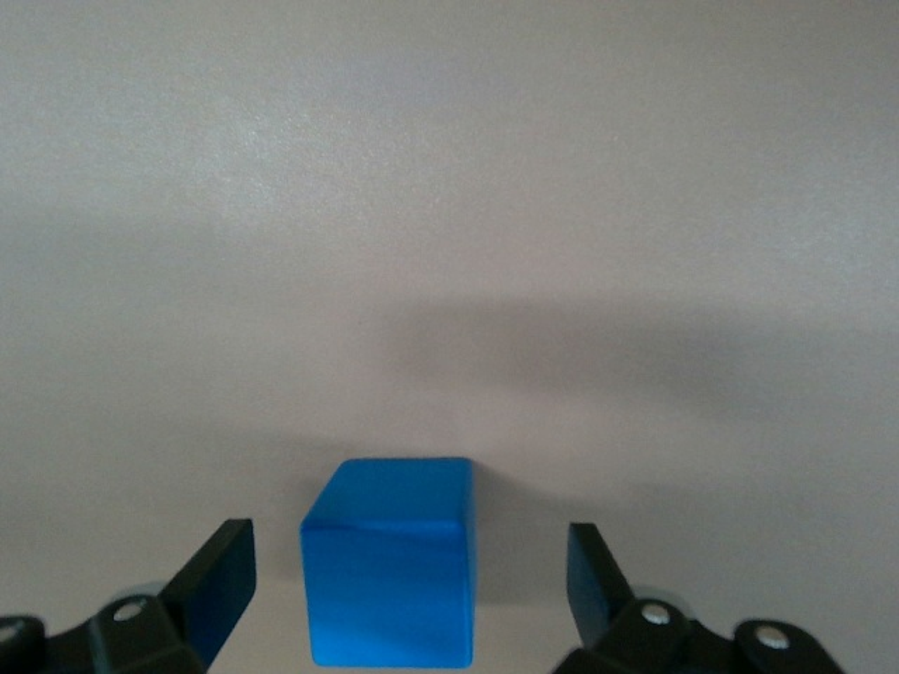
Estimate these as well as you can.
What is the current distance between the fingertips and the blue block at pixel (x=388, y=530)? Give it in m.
Approximately 0.013 metres.

